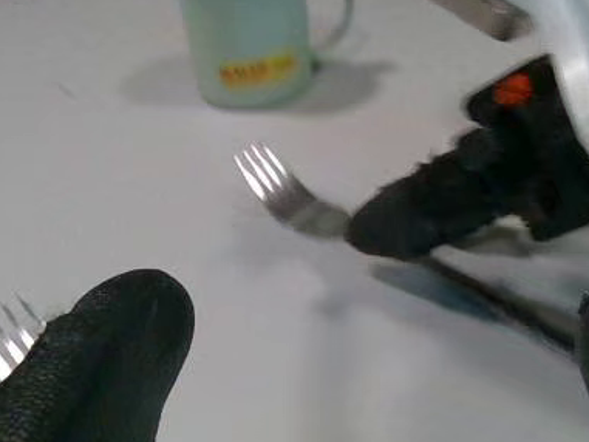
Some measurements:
Would you say the spot at pixel column 356, row 141 sits under 0.53 metres away from the camera? Yes or no? Answer: yes
Give the depth of the spot at pixel column 364, row 37 relative to the camera. Use m. Tell me briefly. Answer: 0.467 metres.
Estimate depth: the spot at pixel column 577, row 176. Use m. Tell me briefly. Answer: Maybe 0.195 metres.
Can you estimate how far the spot at pixel column 388, row 436 is from the spot at pixel column 577, row 176? Use m. Tell me briefly. Answer: Close to 0.105 metres.
The spot at pixel column 424, row 254 and the spot at pixel column 557, row 107: which of them is farther from the lens? Tell me briefly. Answer: The spot at pixel column 424, row 254, it's more distant.
Who's farther from the camera here, the spot at pixel column 187, row 98 or the spot at pixel column 388, row 436? Tell me briefly. Answer: The spot at pixel column 187, row 98.
